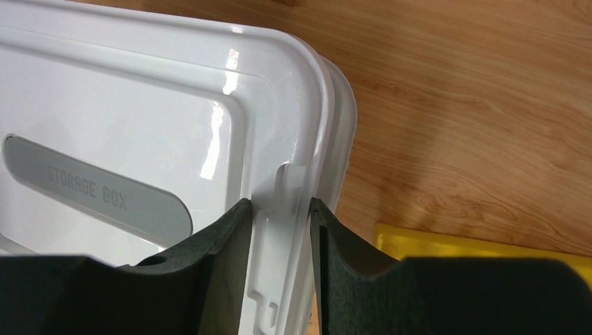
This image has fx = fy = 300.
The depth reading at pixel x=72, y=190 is 204 mm.
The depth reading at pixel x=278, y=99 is 136 mm.
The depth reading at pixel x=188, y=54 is 144 mm.
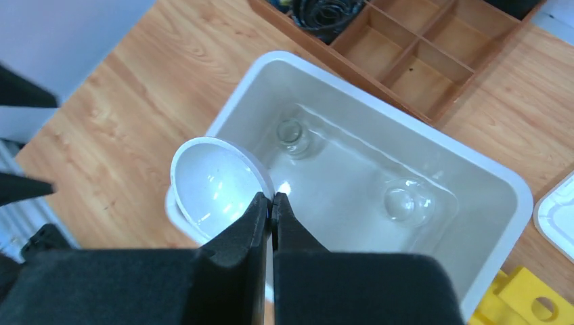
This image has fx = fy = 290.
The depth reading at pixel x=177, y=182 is 162 mm.
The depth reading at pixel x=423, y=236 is 377 mm.
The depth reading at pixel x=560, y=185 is 352 mm.
